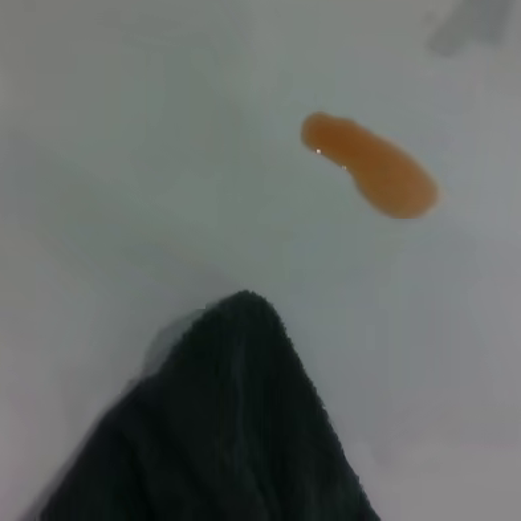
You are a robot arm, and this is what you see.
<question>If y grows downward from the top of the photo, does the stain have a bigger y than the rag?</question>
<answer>No.</answer>
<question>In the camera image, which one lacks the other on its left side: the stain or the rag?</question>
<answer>The rag.</answer>
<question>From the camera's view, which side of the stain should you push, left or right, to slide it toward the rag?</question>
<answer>Right.</answer>
